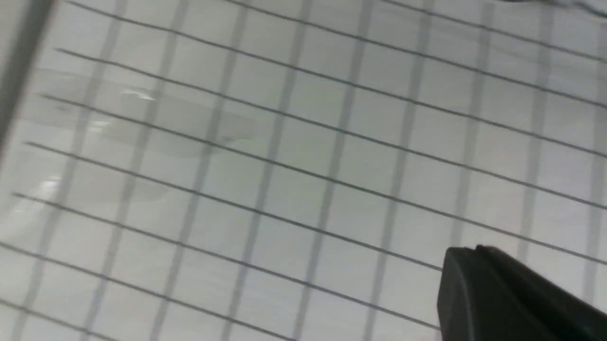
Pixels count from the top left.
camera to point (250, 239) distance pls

about 31.6 centimetres

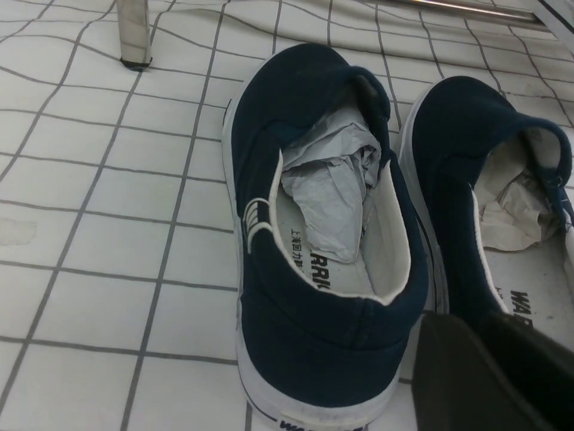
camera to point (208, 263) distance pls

about 27.2 centimetres

